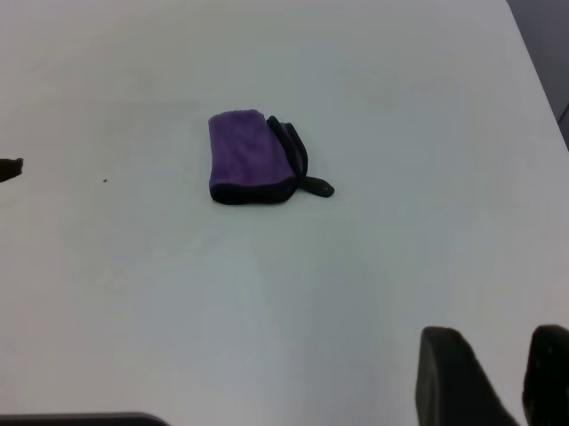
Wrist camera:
which nearer the spot at 499,13 or the spot at 301,284:
the spot at 301,284
the spot at 44,94 z distance from camera:
65.6 centimetres
the spot at 513,385 depth (from camera):
47.5 centimetres
3D distance between the spot at 44,94 and the spot at 513,385:
59.6 centimetres
farther one between the spot at 100,165 and the spot at 132,322:
the spot at 100,165
the spot at 206,372 depth from viewpoint:
47.7 centimetres
